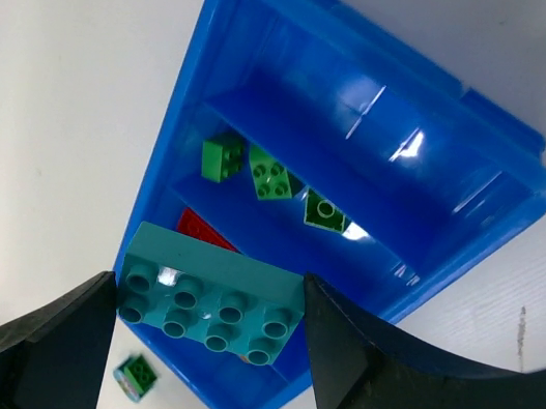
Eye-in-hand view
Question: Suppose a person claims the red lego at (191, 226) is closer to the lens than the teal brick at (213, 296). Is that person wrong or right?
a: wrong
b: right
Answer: a

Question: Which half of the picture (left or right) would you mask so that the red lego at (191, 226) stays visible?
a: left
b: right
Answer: b

